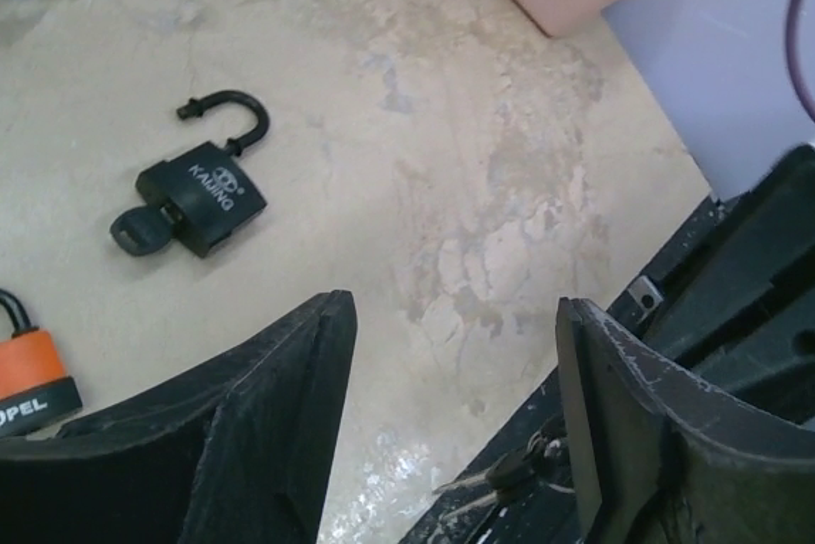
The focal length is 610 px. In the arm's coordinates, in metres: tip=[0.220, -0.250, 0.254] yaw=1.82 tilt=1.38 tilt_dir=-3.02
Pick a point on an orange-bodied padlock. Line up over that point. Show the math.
Orange-bodied padlock: pixel (6, 384)
Spot straight below the gripper: (209, 430)
Offset right in the picture ≈ -0.093 m
Offset up in the picture ≈ 0.008 m
Picture right, in the arm's axes = (cos(yaw), sin(yaw)) = (cos(1.82), sin(1.82)) = (-0.247, 0.969)
Picture up, in the arm's axes = (-sin(yaw), cos(yaw)) = (-0.969, -0.247)
Move = offset right * picture right + offset up * picture up = -0.093 * (-0.247, 0.969) + 0.008 * (-0.969, -0.247) = (0.015, -0.092) m
New position = tip + move = (0.220, -0.250) + (0.015, -0.092) = (0.235, -0.342) m
Distance to move = sqrt(0.015^2 + (-0.092)^2) = 0.093 m
Lined up already (within 0.02 m)? 0.093 >= 0.02, so no
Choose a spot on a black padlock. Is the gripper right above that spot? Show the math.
Black padlock: pixel (199, 192)
Spot straight below the gripper: (209, 430)
Offset right in the picture ≈ -0.038 m
Offset up in the picture ≈ 0.120 m
Picture right, in the arm's axes = (cos(yaw), sin(yaw)) = (cos(1.82), sin(1.82)) = (-0.247, 0.969)
Picture up, in the arm's axes = (-sin(yaw), cos(yaw)) = (-0.969, -0.247)
Move = offset right * picture right + offset up * picture up = -0.038 * (-0.247, 0.969) + 0.120 * (-0.969, -0.247) = (-0.107, -0.066) m
New position = tip + move = (0.220, -0.250) + (-0.107, -0.066) = (0.113, -0.316) m
Distance to move = sqrt((-0.107)^2 + (-0.066)^2) = 0.126 m
Lined up (within 0.02 m)? 0.126 >= 0.02, so no
